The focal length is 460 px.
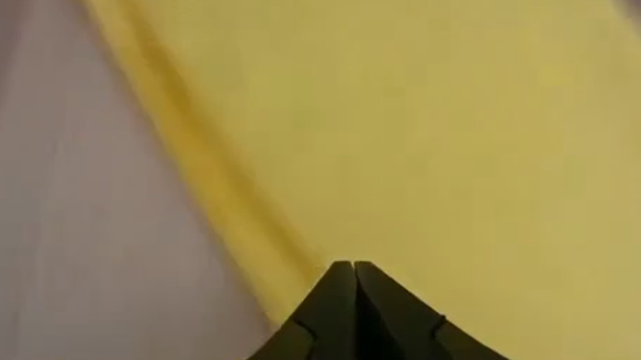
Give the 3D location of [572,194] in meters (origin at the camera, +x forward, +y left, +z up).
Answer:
(0.181, -0.100, -0.006)

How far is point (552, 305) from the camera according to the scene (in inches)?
6.48

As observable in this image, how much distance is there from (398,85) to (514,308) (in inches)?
3.62

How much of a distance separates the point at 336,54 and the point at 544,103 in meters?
0.090

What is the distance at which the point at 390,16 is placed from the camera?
0.604ft

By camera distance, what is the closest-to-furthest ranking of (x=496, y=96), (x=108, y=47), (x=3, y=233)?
(x=3, y=233) < (x=108, y=47) < (x=496, y=96)

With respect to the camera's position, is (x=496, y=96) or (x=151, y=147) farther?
(x=496, y=96)

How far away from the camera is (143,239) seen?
13.7 centimetres

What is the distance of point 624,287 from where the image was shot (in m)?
0.175

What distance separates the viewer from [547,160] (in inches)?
7.20

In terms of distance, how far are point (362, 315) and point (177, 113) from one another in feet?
0.325

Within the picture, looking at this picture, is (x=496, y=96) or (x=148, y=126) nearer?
(x=148, y=126)

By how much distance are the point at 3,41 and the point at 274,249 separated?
0.107m

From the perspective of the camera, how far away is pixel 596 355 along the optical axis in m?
0.163

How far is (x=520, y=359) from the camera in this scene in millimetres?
155

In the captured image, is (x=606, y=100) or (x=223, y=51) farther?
(x=606, y=100)

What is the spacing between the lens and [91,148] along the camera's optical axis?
0.141 m

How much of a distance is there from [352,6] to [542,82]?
0.282ft

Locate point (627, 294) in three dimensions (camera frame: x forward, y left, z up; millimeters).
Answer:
(174, -119, -44)

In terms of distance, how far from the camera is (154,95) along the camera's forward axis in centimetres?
15.1

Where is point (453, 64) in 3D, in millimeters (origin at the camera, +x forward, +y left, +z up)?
(185, -53, 46)

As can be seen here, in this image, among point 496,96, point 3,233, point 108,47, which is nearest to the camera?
point 3,233

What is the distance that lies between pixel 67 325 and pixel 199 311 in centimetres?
3.6
